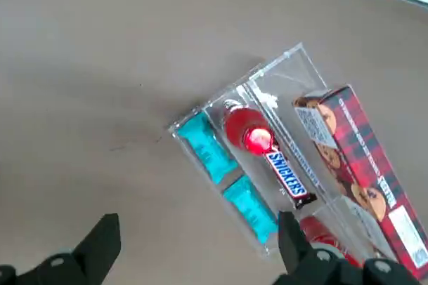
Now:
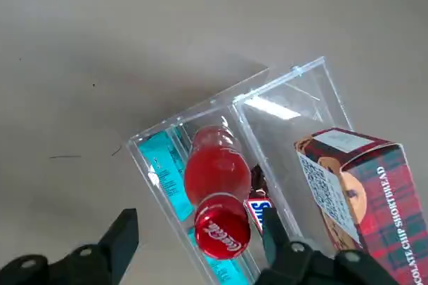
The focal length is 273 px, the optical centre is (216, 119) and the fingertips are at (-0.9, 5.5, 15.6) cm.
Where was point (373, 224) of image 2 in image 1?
[342, 132]
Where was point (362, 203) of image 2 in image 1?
[333, 121]
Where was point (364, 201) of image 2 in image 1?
[334, 120]
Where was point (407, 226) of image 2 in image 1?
[361, 131]
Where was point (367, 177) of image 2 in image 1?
[334, 106]
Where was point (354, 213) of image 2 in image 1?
[330, 129]
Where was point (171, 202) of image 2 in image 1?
[208, 168]
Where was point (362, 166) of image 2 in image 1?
[329, 100]
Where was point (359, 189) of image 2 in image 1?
[330, 113]
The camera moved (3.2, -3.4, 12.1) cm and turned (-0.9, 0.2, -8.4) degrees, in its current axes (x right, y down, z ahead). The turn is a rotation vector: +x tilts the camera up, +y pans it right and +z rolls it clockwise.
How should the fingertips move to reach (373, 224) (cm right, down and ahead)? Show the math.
In image 1: (342, 132)
Lens distortion: small
With the camera's turn undone = (342, 132) rotated by (0.9, -0.2, 8.4) degrees = (338, 146)
Disparity in y = 146 - 224 = -78 px
Pixels from centre = 146 - 119 = 27 px
Depth = (focal length × move down - pixels from centre × move ahead) / disparity = (273 × (-3.4) - 27 × 12.1) / (-78) = (-928.2 - 326.7) / (-78) = -1254.9 / (-78) = 16.1 cm
Right of the camera ≈ 9.3 cm
Down from the camera ≈ 6.4 cm
Offset = (right, down, depth) - fingertips = (9.3, 6.4, 16.1) - (-0.9, 5.5, 15.6) = (10.2, 0.9, 0.5) cm
Between the fingers? no
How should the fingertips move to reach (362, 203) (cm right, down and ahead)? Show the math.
In image 1: (333, 121)
Lens distortion: small
With the camera's turn undone = (333, 121) rotated by (0.9, -0.2, 8.4) degrees = (331, 134)
Disparity in y = 134 - 203 = -69 px
Pixels from centre = 134 - 119 = 15 px
Depth = (focal length × move down - pixels from centre × move ahead) / disparity = (273 × (-3.4) - 15 × 12.1) / (-69) = (-928.2 - 181.5) / (-69) = -1109.7 / (-69) = 16.1 cm
Right of the camera ≈ 8.7 cm
Down from the camera ≈ 5.1 cm
Offset = (right, down, depth) - fingertips = (8.7, 5.1, 16.1) - (-0.9, 5.5, 15.6) = (9.6, -0.4, 0.5) cm
Between the fingers? no
